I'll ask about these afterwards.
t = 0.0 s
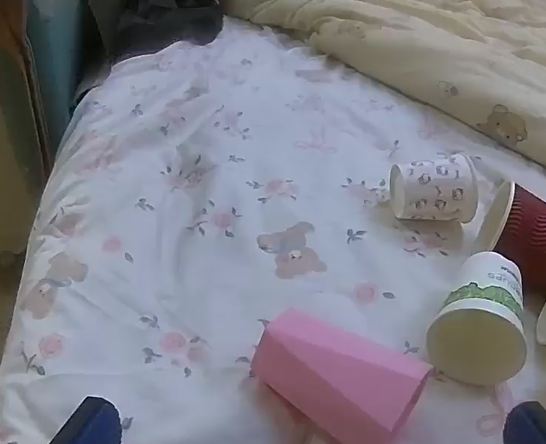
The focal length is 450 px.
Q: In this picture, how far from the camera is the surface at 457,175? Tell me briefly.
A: Approximately 39.5 centimeters.
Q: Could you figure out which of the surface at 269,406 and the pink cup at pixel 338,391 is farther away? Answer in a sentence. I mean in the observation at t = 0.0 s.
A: The surface at 269,406 sits farther back.
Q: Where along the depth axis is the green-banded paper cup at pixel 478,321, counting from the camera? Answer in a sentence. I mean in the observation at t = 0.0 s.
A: That's 26.3 centimeters.
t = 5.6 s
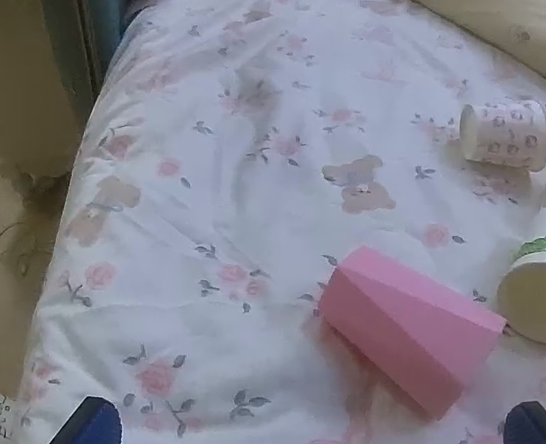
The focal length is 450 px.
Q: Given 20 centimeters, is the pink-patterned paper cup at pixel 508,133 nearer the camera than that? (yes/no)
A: no
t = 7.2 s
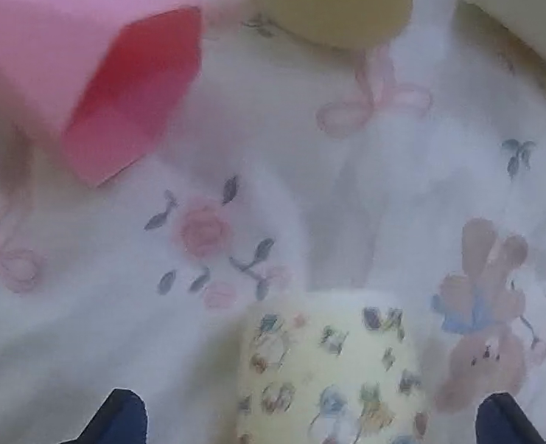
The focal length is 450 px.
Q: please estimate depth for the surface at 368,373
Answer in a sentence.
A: It's about 11.2 centimeters away.
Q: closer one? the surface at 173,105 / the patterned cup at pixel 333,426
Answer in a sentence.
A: The patterned cup at pixel 333,426 is closest.
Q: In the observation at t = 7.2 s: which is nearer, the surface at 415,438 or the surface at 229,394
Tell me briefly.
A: The surface at 415,438, it seems.
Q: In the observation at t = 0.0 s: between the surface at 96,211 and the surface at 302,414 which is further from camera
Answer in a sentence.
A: The surface at 96,211 sits farther back.
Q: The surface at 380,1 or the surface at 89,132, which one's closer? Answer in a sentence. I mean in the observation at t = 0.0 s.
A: The surface at 89,132 is nearer.
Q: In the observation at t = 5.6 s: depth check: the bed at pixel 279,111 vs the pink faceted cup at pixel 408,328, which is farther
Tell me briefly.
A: The bed.
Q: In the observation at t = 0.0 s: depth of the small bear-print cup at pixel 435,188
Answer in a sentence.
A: I'd say 39.6 centimeters.
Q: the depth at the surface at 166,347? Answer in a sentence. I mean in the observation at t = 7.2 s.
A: The depth is 15.6 centimeters.
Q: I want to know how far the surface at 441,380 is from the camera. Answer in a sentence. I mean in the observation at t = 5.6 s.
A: It's about 20.5 centimeters away.
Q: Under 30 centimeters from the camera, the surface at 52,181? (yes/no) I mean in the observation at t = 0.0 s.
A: no
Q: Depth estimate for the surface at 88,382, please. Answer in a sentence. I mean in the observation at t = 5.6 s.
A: The camera is 23.4 centimeters from the surface at 88,382.
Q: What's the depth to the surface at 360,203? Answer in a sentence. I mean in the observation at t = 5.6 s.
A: Its depth is about 34.5 centimeters.
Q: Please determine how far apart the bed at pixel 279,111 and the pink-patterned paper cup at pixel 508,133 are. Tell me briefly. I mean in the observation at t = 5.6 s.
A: Roughly 20.6 centimeters.
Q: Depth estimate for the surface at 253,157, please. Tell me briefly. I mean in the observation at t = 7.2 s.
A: Roughly 17.1 centimeters.
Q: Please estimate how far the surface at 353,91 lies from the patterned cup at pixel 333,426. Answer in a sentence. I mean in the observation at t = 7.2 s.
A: I'd say 12.8 centimeters.
